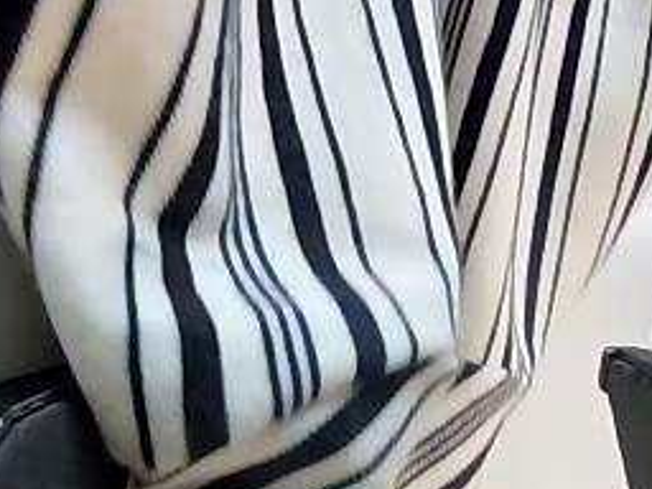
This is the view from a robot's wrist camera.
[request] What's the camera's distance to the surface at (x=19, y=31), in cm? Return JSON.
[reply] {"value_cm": 7.2}
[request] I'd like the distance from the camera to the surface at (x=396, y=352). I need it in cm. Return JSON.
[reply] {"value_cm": 8.8}
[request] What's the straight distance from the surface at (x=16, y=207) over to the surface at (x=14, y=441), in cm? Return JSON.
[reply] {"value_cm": 2.2}
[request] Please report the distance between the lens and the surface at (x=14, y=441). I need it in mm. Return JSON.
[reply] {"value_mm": 68}
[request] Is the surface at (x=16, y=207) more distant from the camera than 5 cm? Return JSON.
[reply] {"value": true}
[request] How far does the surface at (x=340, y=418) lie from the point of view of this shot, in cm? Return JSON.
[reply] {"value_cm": 8.2}
